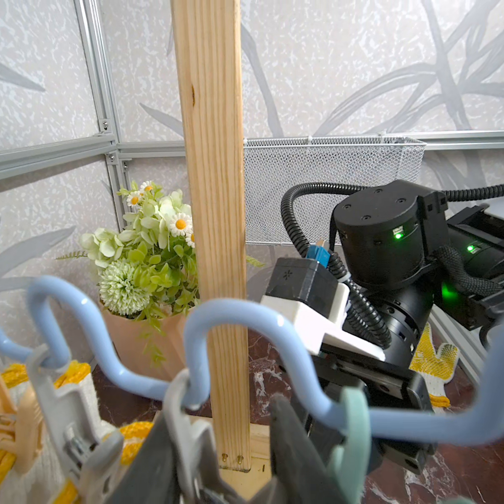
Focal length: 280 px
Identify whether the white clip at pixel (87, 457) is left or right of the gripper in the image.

Aligning the TCP with the white clip at pixel (87, 457) requires a shift to the left.

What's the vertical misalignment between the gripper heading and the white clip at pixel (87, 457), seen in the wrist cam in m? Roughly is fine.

In tool coordinates, the vertical delta from the gripper's pointing axis to the white clip at pixel (87, 457) is 0.02 m down.

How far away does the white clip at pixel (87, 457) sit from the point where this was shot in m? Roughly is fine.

From the viewpoint of this photo, the white clip at pixel (87, 457) is 0.10 m away.

